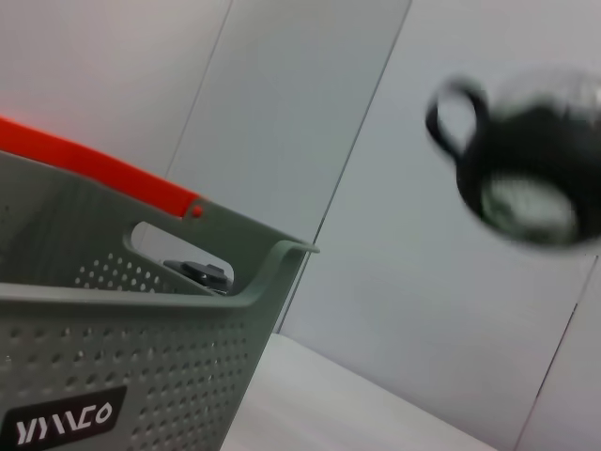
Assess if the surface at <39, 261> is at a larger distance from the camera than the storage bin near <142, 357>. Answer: Yep.
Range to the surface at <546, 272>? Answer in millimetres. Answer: 803 mm.
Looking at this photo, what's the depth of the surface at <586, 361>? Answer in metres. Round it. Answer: 0.77 m.
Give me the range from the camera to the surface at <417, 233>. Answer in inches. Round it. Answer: 34 in.
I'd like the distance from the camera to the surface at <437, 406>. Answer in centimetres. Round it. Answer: 84 cm.
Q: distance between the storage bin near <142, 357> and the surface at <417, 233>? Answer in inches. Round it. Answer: 26 in.
